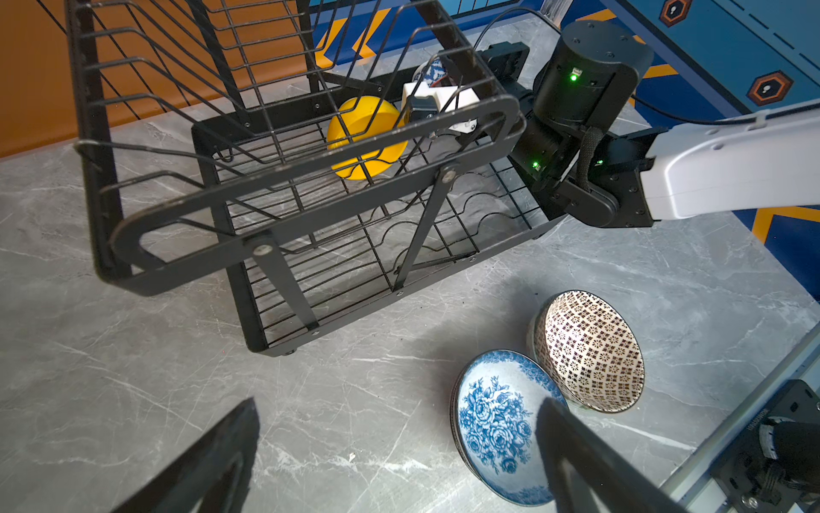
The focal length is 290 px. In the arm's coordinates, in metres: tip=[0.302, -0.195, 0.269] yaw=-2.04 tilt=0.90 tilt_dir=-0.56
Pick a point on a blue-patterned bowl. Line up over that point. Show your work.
Blue-patterned bowl: at (502, 389)
Spot straight below the gripper: (372, 399)
Error right in the picture ≈ 0.142 m
Error up in the picture ≈ 0.008 m
Picture right, in the arm's axes = (cos(yaw), sin(yaw)) = (cos(-2.04), sin(-2.04)) = (-0.452, -0.892)
Picture up, in the arm's axes = (-sin(yaw), cos(yaw)) = (0.892, -0.452)
Move = error right * picture right + error up * picture up = 0.142 * (-0.452, -0.892) + 0.008 * (0.892, -0.452) = (-0.057, -0.130) m
Target = tip + move = (0.302, -0.195) + (-0.057, -0.130) = (0.245, -0.325) m
Length of the move = sqrt((-0.057)^2 + (-0.130)^2) = 0.142 m
Already lined up (within 0.02 m)? 0.142 >= 0.02, so no
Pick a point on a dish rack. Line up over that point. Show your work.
Dish rack: at (235, 196)
Spot straight below the gripper: (372, 399)
Error right in the picture ≈ -0.059 m
Error up in the picture ≈ 0.066 m
Picture right, in the arm's axes = (cos(yaw), sin(yaw)) = (cos(-2.04), sin(-2.04)) = (-0.452, -0.892)
Picture up, in the arm's axes = (-sin(yaw), cos(yaw)) = (0.892, -0.452)
Move = error right * picture right + error up * picture up = -0.059 * (-0.452, -0.892) + 0.066 * (0.892, -0.452) = (0.086, 0.023) m
Target = tip + move = (0.302, -0.195) + (0.086, 0.023) = (0.388, -0.172) m
Length of the move = sqrt(0.086^2 + 0.023^2) = 0.089 m
Already lined up (within 0.02 m)? 0.089 >= 0.02, so no
